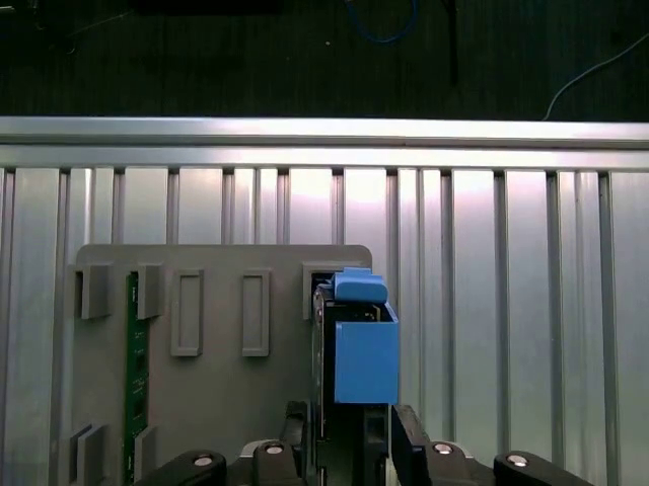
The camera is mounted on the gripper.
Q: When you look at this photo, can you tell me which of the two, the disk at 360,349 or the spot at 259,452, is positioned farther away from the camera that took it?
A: The disk at 360,349 is further.
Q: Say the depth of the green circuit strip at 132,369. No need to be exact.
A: Its depth is about 25 cm.
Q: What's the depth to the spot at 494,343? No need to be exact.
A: About 29 cm from the camera.
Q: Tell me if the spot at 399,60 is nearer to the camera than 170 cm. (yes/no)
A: yes
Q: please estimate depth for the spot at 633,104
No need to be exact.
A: It's 117 cm away.
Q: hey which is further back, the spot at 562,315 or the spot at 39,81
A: The spot at 39,81, I'd say.
